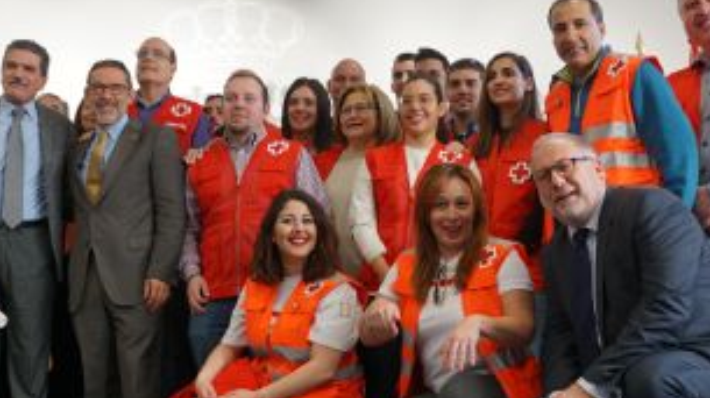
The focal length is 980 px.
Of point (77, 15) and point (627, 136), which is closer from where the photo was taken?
point (627, 136)

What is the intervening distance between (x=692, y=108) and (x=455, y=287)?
922 millimetres

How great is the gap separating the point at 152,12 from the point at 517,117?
4506mm

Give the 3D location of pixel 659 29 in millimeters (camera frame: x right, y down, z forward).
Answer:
(2164, -1216, 7208)

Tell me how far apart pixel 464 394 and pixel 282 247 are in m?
0.75

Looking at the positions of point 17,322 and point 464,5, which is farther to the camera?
point 464,5

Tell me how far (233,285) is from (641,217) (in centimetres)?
143

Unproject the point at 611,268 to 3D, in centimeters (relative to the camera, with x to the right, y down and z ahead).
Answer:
(59, 16, 236)

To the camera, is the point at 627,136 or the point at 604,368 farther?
the point at 627,136

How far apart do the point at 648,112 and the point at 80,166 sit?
6.15ft

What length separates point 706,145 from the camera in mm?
2945

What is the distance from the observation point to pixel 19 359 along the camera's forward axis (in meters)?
3.32

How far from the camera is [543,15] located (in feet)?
23.4

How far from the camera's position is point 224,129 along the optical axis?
352 centimetres

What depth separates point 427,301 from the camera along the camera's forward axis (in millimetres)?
2821

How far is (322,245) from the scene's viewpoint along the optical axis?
3.04 m

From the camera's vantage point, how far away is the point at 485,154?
3278 mm

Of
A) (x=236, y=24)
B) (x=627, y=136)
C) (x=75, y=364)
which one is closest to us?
(x=627, y=136)

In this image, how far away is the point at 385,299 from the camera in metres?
2.87

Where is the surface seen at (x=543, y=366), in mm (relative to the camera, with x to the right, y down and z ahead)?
(471, 421, 2537)

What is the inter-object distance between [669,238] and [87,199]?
1.94 metres

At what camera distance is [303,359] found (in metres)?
2.96

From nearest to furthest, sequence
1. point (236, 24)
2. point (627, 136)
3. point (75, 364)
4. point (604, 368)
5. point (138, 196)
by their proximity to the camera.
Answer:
point (604, 368) < point (627, 136) < point (138, 196) < point (75, 364) < point (236, 24)
